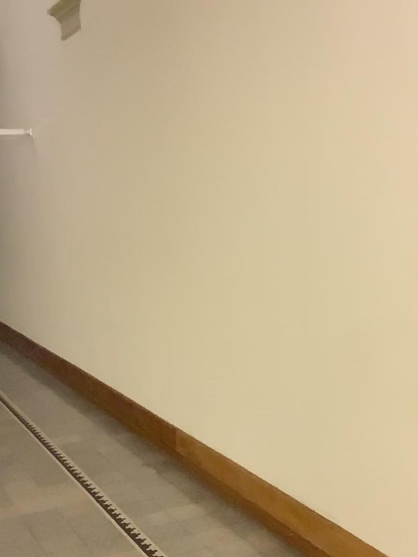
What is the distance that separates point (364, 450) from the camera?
348 centimetres

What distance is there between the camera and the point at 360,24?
127 inches

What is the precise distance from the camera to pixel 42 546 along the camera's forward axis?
4229 millimetres

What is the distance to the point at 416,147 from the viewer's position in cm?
302

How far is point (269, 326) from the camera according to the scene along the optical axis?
4164 mm

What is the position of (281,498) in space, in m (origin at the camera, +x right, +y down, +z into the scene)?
(0.36, 1.10, 4.17)

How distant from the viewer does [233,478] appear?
4.64 meters

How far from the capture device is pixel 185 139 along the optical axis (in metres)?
4.85

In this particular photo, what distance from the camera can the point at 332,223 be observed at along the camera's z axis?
11.6ft

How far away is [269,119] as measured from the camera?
13.0ft

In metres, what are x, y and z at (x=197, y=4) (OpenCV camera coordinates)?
(-0.06, -1.47, 4.58)
